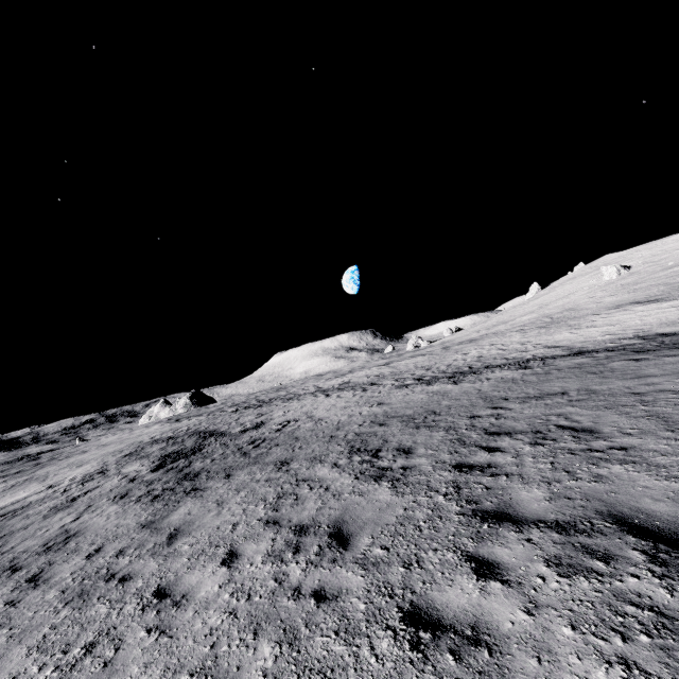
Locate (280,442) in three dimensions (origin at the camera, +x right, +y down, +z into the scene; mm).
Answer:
(-2554, 4487, 14727)

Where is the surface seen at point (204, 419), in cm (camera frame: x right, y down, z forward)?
(-1635, 968, 4103)

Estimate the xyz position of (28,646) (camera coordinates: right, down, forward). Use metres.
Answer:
(-4.35, 4.29, 4.74)

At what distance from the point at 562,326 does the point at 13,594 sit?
38107 millimetres

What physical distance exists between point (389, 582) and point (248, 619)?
179 cm

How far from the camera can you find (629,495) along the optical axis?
4715mm

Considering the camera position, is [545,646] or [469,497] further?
[469,497]

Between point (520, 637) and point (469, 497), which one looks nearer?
point (520, 637)

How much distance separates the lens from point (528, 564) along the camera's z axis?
12.8 ft

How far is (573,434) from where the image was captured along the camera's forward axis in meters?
7.43

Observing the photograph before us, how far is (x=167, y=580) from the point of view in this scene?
18.3ft

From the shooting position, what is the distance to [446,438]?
9414 millimetres

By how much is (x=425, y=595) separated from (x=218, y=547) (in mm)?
4173

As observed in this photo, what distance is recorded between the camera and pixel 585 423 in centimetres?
786

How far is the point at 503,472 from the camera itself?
6426mm

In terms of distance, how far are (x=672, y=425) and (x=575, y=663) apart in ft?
20.0

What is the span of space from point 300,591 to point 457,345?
4733 centimetres

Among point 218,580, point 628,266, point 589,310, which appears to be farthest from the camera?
point 628,266

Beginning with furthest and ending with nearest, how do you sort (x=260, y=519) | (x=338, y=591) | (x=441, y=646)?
1. (x=260, y=519)
2. (x=338, y=591)
3. (x=441, y=646)

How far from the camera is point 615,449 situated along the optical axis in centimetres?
622

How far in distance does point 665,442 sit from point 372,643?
20.1ft

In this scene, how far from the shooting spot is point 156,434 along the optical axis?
36719mm

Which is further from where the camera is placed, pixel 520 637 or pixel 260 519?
pixel 260 519
